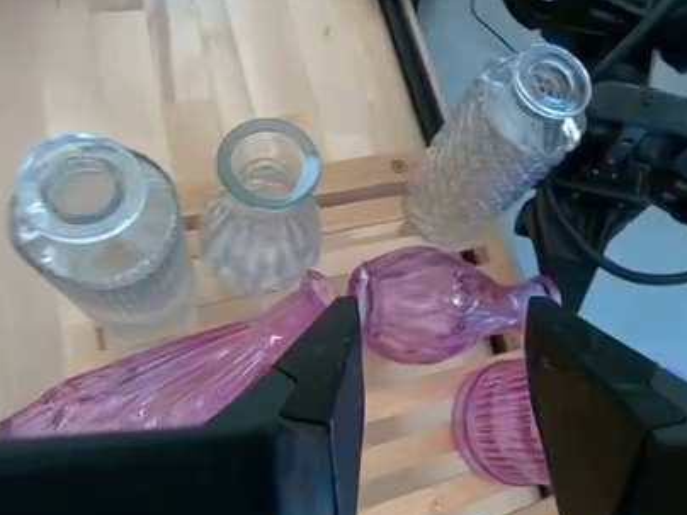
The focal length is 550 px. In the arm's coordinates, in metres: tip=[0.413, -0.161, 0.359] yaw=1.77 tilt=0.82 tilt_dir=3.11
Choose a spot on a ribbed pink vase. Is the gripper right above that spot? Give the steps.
Ribbed pink vase: pixel (165, 388)
Spot straight below the gripper: (292, 454)
Offset right in the picture ≈ -0.078 m
Offset up in the picture ≈ 0.018 m
Picture right, in the arm's axes = (cos(yaw), sin(yaw)) = (cos(1.77), sin(1.77)) = (-0.198, 0.980)
Picture up, in the arm's axes = (-sin(yaw), cos(yaw)) = (-0.980, -0.198)
Move = offset right * picture right + offset up * picture up = -0.078 * (-0.198, 0.980) + 0.018 * (-0.980, -0.198) = (-0.002, -0.080) m
Target = tip + move = (0.413, -0.161) + (-0.002, -0.080) = (0.411, -0.241) m
Length of the move = sqrt((-0.002)^2 + (-0.080)^2) = 0.080 m
Lined up (within 0.02 m)? 0.080 >= 0.02, so no
